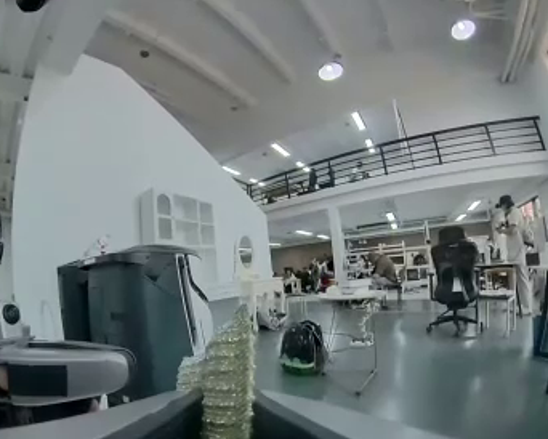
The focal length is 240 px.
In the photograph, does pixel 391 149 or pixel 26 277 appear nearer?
pixel 26 277

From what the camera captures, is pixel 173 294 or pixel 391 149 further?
pixel 391 149

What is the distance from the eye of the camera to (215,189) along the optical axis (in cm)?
367.8

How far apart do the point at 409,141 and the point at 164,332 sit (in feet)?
20.535

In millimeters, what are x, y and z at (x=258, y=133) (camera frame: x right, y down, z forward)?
(-392, -2484, 7006)

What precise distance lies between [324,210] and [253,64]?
4.046 m

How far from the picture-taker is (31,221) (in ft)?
3.152

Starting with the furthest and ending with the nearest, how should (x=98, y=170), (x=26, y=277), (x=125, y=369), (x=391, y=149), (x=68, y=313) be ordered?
(x=391, y=149) → (x=98, y=170) → (x=68, y=313) → (x=26, y=277) → (x=125, y=369)

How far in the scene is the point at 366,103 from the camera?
5816 mm

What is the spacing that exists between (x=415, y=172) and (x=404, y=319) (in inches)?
129.37

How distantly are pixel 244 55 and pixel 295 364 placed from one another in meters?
6.456

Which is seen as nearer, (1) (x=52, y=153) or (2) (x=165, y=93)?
(1) (x=52, y=153)

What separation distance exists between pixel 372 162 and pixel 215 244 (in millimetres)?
4390

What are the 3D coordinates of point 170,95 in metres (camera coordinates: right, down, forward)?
(-2.641, -3.483, 6.025)

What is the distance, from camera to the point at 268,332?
303.9 cm

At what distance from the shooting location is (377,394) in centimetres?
127.7

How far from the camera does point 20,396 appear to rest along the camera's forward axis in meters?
0.067

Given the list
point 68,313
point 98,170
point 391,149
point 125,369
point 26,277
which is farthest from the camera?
point 391,149

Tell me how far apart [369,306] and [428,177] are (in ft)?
10.019

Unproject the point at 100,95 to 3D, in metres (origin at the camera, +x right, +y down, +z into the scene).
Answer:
(-1.776, -1.442, 2.135)

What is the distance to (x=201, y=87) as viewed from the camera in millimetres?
6010

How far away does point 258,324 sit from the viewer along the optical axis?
320.9 cm

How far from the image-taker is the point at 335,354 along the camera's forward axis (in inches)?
81.03
